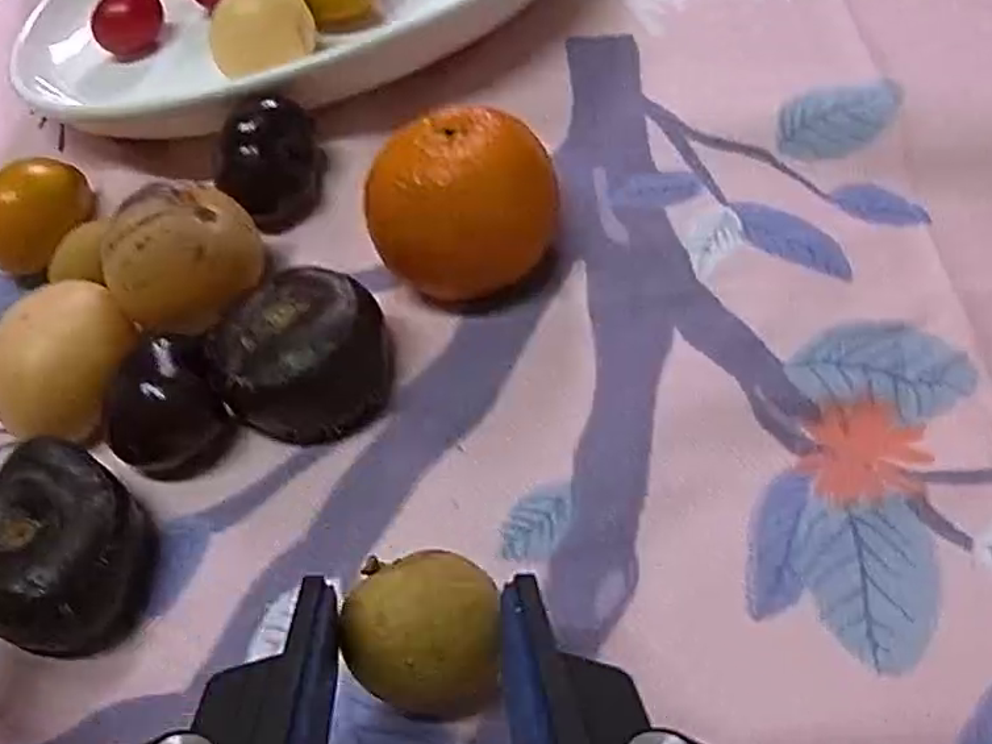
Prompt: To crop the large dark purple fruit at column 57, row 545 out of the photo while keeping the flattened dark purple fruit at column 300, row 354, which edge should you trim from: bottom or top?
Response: bottom

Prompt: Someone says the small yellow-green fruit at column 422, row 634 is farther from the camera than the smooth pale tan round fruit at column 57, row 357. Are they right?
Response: no

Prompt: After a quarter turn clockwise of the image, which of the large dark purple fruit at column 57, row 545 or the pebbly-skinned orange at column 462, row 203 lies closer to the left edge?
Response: the large dark purple fruit

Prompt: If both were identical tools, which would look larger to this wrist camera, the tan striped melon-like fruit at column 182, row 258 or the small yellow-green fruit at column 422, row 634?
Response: the small yellow-green fruit

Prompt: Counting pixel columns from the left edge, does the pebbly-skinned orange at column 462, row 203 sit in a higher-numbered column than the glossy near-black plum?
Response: yes

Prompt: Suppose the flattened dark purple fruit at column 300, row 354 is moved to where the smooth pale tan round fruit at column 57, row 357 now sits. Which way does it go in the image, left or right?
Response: left

